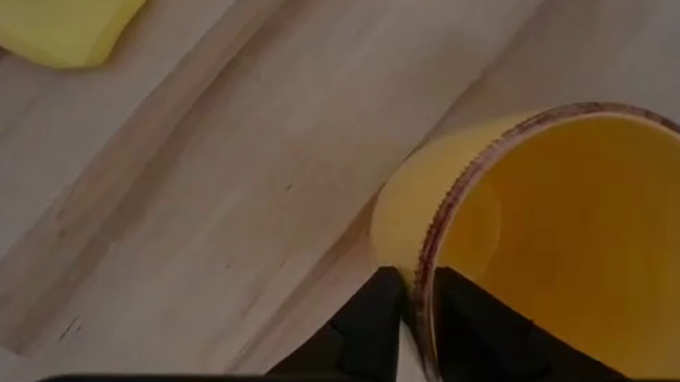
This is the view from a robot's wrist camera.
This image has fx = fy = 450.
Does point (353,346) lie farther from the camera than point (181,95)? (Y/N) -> N
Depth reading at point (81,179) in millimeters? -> Roughly 176 millimeters.
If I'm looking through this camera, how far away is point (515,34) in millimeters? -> Approximately 197 millimeters.
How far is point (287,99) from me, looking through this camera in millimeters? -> It's 185 millimeters away.
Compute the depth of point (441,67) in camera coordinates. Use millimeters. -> Its depth is about 193 millimeters.
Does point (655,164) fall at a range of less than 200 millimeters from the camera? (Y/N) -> Y
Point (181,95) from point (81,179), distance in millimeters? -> The distance is about 48 millimeters.
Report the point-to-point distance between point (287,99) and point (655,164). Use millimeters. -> 131 millimeters
